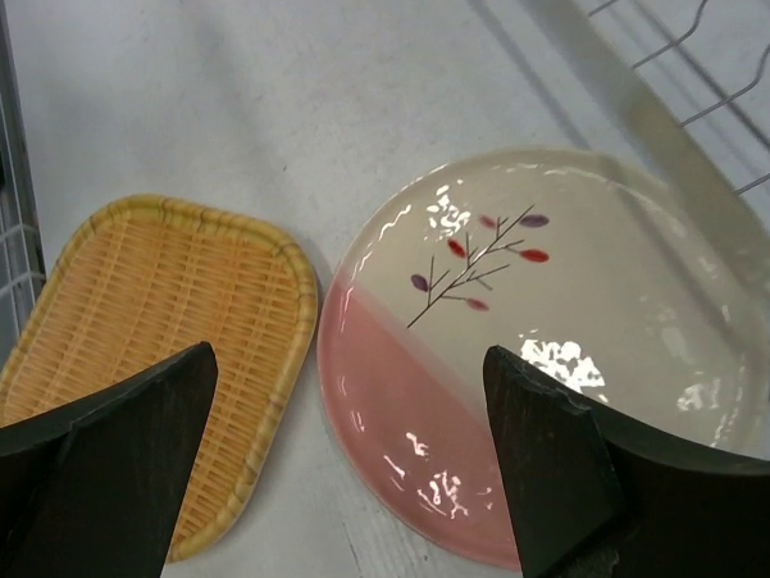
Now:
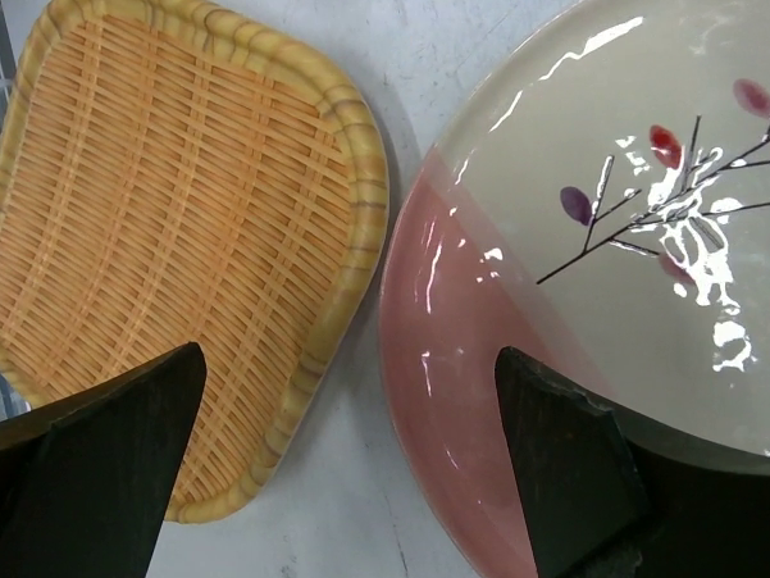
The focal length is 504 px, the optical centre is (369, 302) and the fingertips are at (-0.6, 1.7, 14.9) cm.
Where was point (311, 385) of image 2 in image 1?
[277, 414]
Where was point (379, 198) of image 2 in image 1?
[312, 291]
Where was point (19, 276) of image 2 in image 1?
[33, 401]
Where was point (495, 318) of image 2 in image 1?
[388, 351]
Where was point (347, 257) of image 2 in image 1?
[295, 328]
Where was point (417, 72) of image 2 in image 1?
[326, 232]
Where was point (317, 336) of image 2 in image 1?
[278, 380]
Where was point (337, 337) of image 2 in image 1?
[292, 378]
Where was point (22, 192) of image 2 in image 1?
[46, 337]
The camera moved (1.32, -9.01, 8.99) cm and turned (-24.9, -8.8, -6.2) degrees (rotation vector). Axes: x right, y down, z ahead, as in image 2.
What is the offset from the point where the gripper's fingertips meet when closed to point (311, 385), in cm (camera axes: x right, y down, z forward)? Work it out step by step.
Match in image 1: (277, 414)
Lens distortion: small
Corrected for the turn = (277, 414) rotated by (24.9, 8.8, 6.2) degrees = (357, 185)
Disparity in y = 185 − 385 = -200 px
Pixels from centre = 185 − 302 = -117 px
Depth = (focal length × move down − pixels from centre × move ahead) ÷ disparity = (504 × (-9.01) − (-117) × 8.99) ÷ (-200) = (-4541.04 − (-1051.83)) ÷ (-200) = -3489.21 ÷ (-200) = 17.4 cm
Right of the camera = (x − centre x) × depth ÷ focal length = (311 − 369) × 17.4 ÷ 504 = -2.0 cm
Down from the camera = (y − centre y) × depth ÷ focal length = (385 − 302) × 17.4 ÷ 504 = 2.9 cm
Offset = (right, down, depth) − fingertips = (-2.0, 2.9, 17.4) − (-0.6, 1.7, 14.9) = (-1.4, 1.2, 2.5) cm
Between the fingers? no
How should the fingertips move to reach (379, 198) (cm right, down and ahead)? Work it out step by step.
Match in image 1: (312, 291)
Lens distortion: small
Corrected for the turn = (312, 291) rotated by (24.9, 8.8, 6.2) degrees = (403, 53)
Disparity in y = 53 − 198 = -145 px
Pixels from centre = 53 − 302 = -249 px
Depth = (focal length × move down − pixels from centre × move ahead) ÷ disparity = (504 × (-9.01) − (-249) × 8.99) ÷ (-145) = (-4541.04 − (-2238.51)) ÷ (-145) = -2302.53 ÷ (-145) = 15.9 cm
Right of the camera = (x − centre x) × depth ÷ focal length = (379 − 369) × 15.9 ÷ 504 = 0.3 cm
Down from the camera = (y − centre y) × depth ÷ focal length = (198 − 302) × 15.9 ÷ 504 = -3.3 cm
Offset = (right, down, depth) − fingertips = (0.3, -3.3, 15.9) − (-0.6, 1.7, 14.9) = (0.9, -5.0, 1.0) cm
Between the fingers? no
